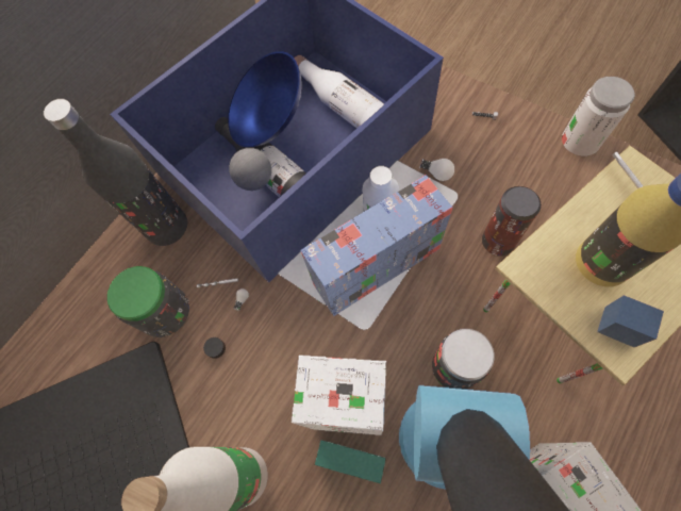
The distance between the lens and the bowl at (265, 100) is 812 millimetres.
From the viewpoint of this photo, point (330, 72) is 839 millimetres away.
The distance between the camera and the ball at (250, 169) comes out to 713 millimetres.
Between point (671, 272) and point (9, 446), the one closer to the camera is point (671, 272).
